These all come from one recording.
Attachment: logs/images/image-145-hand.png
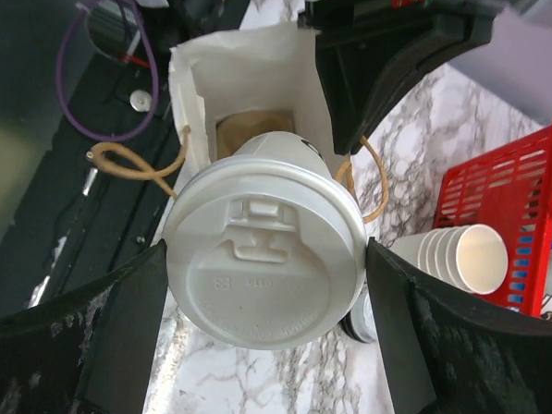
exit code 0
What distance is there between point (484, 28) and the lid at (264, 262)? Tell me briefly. Estimated: 0.170 metres.
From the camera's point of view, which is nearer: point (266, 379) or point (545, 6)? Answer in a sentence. Pretty sure it's point (545, 6).
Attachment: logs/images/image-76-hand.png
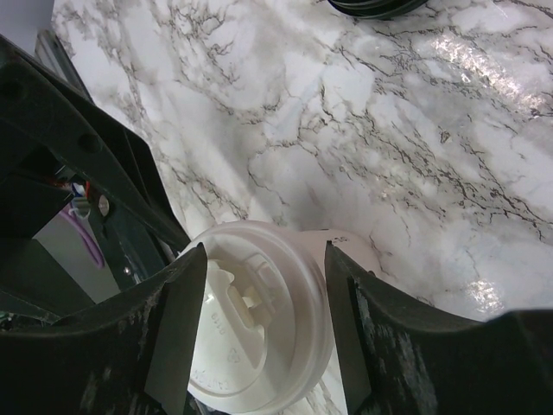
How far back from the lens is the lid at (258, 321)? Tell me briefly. About 0.143 metres from the camera.
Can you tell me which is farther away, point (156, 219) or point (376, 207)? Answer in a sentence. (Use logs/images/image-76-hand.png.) Point (376, 207) is more distant.
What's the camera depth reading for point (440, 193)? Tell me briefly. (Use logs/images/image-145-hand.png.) Looks like 0.669 metres.
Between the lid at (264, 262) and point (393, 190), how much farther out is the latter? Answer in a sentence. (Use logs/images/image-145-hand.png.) The gap is 0.495 metres.
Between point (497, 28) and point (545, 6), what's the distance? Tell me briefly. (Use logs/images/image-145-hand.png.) Close to 0.636 metres.
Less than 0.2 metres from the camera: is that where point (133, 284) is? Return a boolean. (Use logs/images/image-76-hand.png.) false
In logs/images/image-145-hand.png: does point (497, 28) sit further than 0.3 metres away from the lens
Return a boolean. true
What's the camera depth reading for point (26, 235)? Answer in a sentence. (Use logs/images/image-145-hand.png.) I'd estimate 0.443 metres.
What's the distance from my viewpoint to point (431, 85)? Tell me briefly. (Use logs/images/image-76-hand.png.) 0.198 metres or so.
